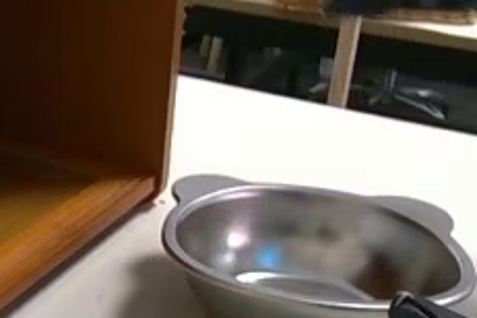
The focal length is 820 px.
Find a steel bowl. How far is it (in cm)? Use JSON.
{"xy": [298, 269], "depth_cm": 42.7}
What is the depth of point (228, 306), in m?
0.373
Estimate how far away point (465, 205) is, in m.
0.533
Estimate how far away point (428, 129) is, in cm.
67.5
